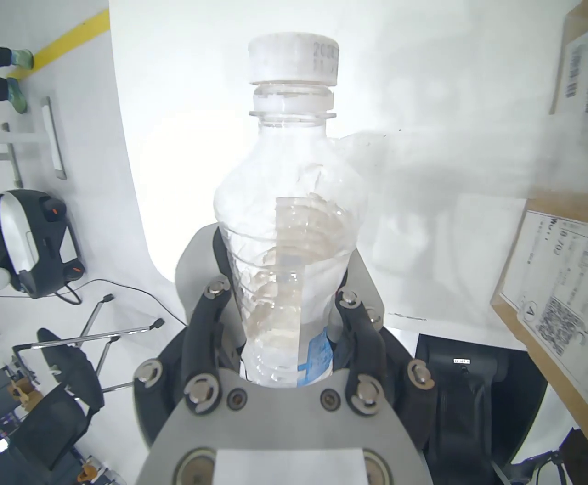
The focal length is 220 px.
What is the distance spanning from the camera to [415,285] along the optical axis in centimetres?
21.6

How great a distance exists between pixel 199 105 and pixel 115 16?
0.17 meters

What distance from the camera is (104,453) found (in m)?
2.58

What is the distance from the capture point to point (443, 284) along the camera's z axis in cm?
20.6

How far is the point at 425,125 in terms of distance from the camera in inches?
6.76

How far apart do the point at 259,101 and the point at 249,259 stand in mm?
59

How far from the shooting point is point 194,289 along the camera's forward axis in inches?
3.95

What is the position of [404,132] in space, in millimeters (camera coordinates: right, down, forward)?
(98, -93, 178)

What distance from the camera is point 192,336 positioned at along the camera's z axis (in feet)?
0.25

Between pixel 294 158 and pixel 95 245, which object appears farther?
pixel 95 245

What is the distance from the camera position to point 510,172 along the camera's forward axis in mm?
161

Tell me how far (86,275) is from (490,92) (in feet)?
7.05

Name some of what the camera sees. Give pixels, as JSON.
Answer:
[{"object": "water bottle", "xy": [291, 174]}]

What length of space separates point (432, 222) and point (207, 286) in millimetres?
195

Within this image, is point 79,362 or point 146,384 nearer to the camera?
point 146,384

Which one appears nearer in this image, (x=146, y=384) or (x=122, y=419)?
(x=146, y=384)

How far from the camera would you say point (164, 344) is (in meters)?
1.45

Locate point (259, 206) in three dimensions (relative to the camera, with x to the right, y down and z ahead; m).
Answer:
(-0.010, -0.013, 0.078)
